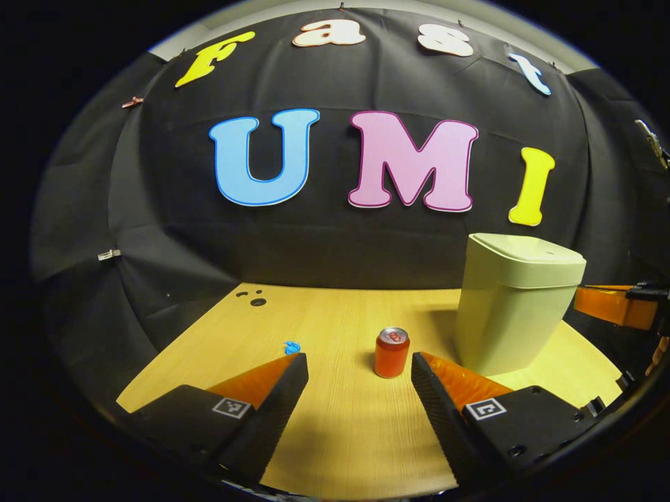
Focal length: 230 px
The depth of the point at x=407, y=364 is 40.5 centimetres.
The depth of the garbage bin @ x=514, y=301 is 24.5 centimetres.
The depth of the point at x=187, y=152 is 56.3 centimetres.
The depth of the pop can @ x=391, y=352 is 35.1 centimetres.
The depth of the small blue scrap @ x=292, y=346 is 47.3 centimetres.
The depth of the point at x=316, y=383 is 36.6 centimetres.
